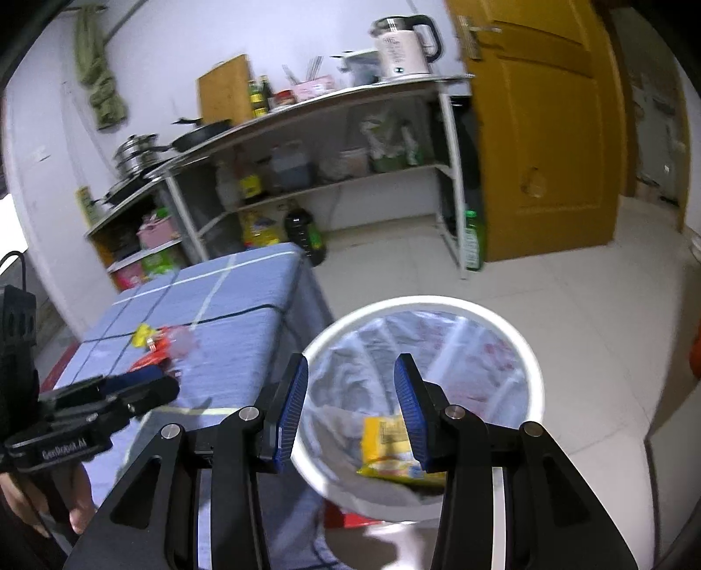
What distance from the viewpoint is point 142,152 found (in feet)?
2.44

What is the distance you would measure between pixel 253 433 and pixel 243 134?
3.338ft

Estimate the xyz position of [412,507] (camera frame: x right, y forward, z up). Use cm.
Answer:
(4.3, 13.9, -14.6)

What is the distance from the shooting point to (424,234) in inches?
51.05

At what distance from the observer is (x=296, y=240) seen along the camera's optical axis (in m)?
1.23

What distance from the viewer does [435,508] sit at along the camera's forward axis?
134 mm

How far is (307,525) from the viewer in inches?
8.67

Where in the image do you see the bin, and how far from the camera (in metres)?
(533, 364), 0.197 metres

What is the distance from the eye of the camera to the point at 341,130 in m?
1.05

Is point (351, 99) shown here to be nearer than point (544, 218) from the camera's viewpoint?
Yes

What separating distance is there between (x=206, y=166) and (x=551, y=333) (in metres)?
1.53

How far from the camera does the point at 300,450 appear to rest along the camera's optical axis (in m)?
0.20

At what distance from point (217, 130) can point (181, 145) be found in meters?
0.16

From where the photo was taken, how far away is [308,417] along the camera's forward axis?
23.9 centimetres

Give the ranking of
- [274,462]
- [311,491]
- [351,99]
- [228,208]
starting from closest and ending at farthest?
[274,462] → [311,491] → [351,99] → [228,208]

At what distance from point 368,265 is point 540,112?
3.221 feet

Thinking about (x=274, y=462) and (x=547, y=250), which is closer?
(x=274, y=462)

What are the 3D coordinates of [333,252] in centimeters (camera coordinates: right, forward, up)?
(-8.2, 137.7, 21.8)
